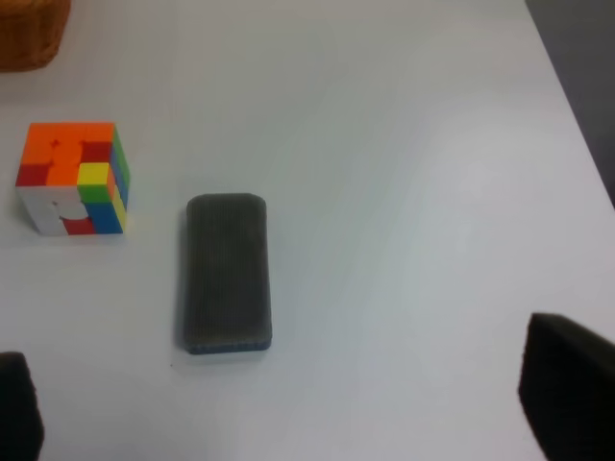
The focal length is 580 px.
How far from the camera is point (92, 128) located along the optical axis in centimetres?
34.6

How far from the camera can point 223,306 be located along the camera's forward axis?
1.065 feet

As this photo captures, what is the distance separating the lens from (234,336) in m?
0.315

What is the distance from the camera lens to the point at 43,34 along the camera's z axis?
41.7cm

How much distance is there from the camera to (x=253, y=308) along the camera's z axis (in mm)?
324

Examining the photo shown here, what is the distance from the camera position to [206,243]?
0.347 meters

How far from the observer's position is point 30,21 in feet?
1.316

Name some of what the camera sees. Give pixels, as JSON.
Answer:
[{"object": "puzzle cube", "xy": [72, 177]}, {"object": "eraser", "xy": [228, 274]}]
